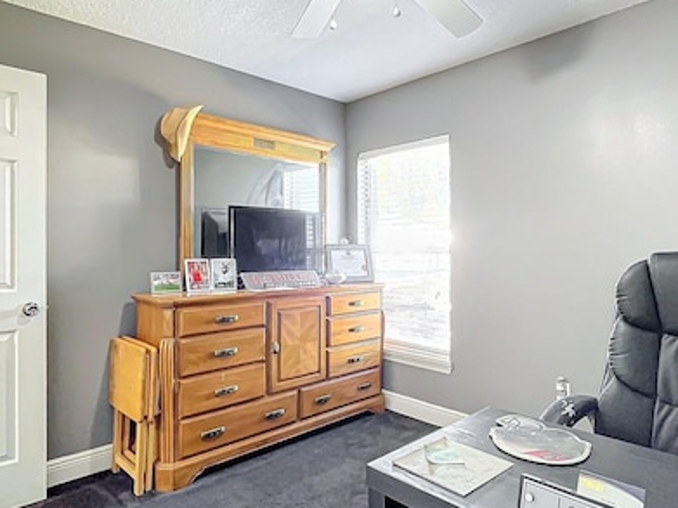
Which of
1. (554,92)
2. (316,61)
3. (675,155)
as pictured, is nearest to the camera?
(675,155)

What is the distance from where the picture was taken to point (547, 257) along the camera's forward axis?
2.60 m

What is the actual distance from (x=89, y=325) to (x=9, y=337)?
390mm

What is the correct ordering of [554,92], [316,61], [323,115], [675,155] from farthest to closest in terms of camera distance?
[323,115]
[316,61]
[554,92]
[675,155]

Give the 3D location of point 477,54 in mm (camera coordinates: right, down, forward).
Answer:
(896, -1275, 2886)

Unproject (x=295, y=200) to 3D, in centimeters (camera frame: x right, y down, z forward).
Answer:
(-31, -41, 351)

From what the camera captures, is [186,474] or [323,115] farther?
[323,115]

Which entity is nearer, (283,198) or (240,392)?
(240,392)

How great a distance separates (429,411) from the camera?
3.21 m

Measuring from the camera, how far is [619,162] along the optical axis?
232 centimetres

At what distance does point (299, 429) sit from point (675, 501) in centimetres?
234

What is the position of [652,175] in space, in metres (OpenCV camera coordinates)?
(1.58, -0.39, 2.21)

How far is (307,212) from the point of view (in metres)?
3.45

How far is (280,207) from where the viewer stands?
3390 millimetres

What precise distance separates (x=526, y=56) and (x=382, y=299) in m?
1.94

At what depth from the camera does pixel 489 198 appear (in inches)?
114

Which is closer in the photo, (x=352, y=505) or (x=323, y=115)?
(x=352, y=505)

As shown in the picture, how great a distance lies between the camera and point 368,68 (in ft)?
10.3

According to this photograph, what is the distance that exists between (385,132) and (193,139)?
1.44 m

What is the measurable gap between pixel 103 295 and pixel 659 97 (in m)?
3.14

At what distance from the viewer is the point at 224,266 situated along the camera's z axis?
2930 millimetres

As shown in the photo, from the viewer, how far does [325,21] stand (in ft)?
6.38

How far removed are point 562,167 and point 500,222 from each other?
0.49 meters
